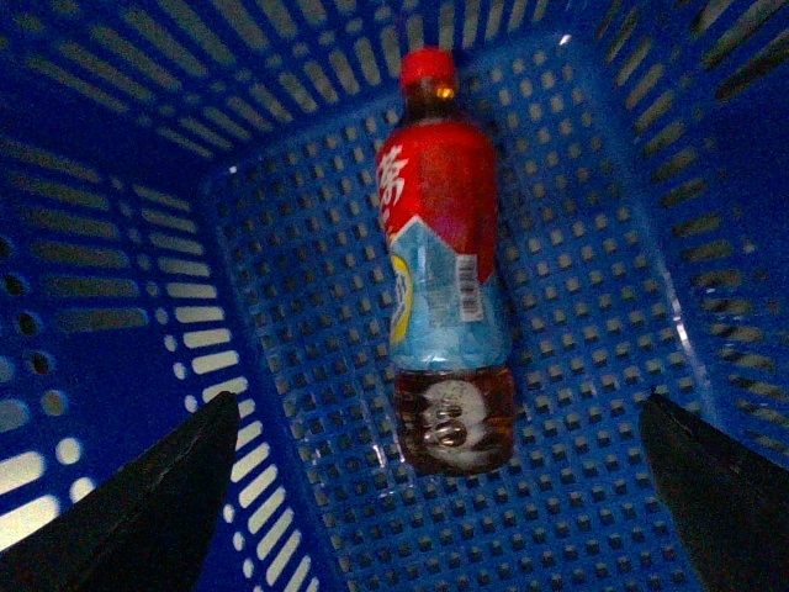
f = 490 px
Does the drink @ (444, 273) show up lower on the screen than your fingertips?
no
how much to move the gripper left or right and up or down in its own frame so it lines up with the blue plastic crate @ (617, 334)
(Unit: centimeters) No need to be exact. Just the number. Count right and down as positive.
12, 9
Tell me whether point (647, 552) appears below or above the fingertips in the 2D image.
below
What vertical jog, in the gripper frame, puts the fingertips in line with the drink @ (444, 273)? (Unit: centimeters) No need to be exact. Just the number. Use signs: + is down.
4
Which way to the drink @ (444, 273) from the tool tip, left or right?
right
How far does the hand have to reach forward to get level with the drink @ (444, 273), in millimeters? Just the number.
146
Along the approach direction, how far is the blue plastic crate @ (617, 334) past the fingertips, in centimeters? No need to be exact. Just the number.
17
